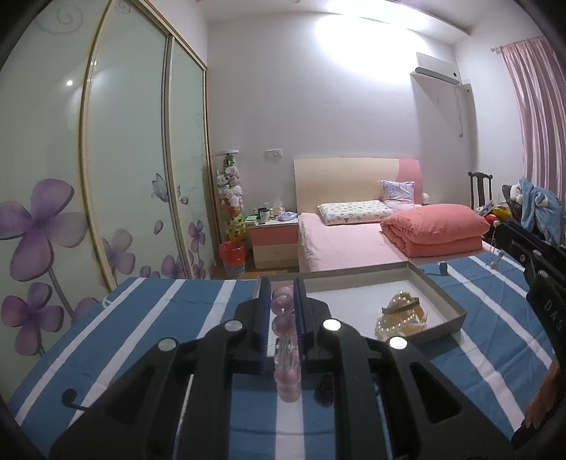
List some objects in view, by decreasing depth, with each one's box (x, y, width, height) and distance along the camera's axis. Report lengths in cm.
1. nightstand: [248, 219, 50, 50]; 200.9 cm
2. white patterned pillow: [381, 180, 34, 23]; 200.7 cm
3. red trash bin: [219, 241, 27, 37]; 193.4 cm
4. white patterned pillow: [318, 200, 75, 25]; 180.1 cm
5. pink bed: [298, 213, 166, 59]; 139.8 cm
6. folded pink quilt: [381, 203, 109, 55]; 101.7 cm
7. white shallow box: [268, 261, 199, 95]; 36.8 cm
8. dark tassel: [314, 373, 20, 34]; 18.6 cm

